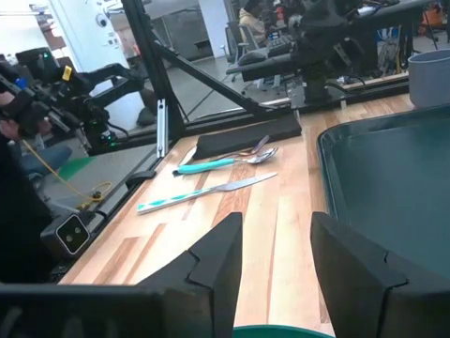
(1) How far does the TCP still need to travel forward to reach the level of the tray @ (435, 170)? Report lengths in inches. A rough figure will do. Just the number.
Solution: 11
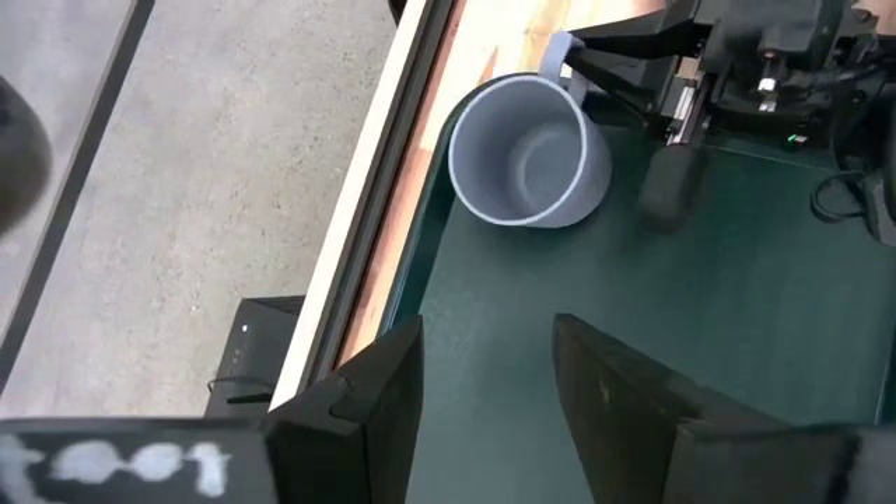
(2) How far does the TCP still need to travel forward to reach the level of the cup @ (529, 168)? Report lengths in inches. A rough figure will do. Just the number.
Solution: 10
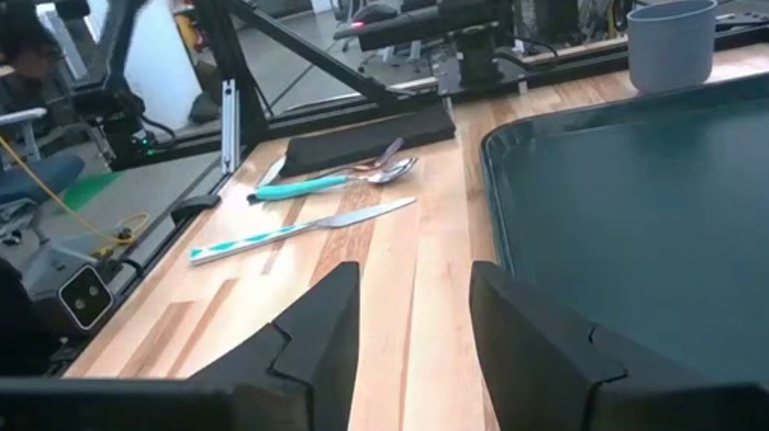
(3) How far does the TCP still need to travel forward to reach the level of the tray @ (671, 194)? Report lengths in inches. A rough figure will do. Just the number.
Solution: 11
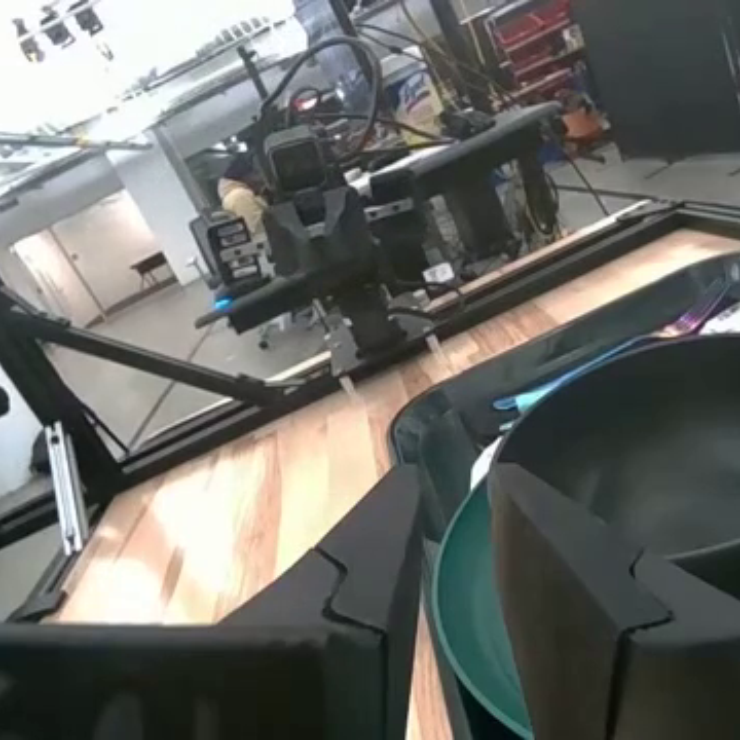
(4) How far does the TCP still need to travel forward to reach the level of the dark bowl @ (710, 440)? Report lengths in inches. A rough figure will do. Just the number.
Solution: 8
